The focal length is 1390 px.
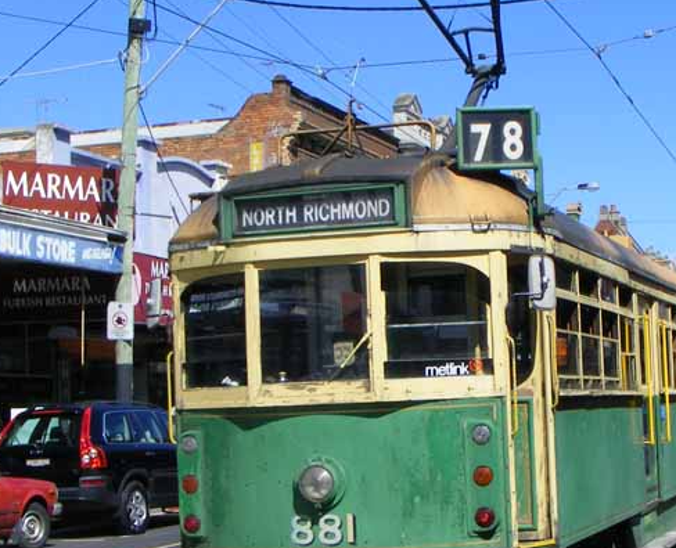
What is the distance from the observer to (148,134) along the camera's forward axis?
113 feet

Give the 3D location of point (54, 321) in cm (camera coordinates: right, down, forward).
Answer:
(-532, 90, 2608)

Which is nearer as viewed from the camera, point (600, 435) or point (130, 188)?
point (600, 435)

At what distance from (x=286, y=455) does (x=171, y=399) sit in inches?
58.5

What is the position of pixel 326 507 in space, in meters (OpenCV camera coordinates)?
(-0.07, 1.43, 8.46)

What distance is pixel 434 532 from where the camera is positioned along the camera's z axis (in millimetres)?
8370

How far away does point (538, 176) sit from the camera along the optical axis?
9077 millimetres

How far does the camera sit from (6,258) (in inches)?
885

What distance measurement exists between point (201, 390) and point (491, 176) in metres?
2.37

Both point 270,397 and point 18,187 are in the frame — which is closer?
point 270,397

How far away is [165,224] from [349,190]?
23157 millimetres

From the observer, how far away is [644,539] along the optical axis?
1221cm

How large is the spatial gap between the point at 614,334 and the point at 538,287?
2.96m

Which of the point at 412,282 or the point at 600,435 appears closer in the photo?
the point at 412,282

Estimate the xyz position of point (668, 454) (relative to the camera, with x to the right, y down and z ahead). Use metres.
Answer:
(3.18, 1.74, 13.29)

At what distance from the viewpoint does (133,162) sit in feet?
71.9

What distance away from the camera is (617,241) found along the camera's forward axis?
13.3 m

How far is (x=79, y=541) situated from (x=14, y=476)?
4.78 ft

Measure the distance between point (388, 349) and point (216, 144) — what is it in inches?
1229

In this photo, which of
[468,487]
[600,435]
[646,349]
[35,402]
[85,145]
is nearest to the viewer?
[468,487]

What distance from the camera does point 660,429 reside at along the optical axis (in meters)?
12.8

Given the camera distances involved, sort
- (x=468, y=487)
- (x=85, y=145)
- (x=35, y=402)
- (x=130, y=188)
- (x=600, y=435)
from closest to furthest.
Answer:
1. (x=468, y=487)
2. (x=600, y=435)
3. (x=130, y=188)
4. (x=35, y=402)
5. (x=85, y=145)

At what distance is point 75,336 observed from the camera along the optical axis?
1082 inches
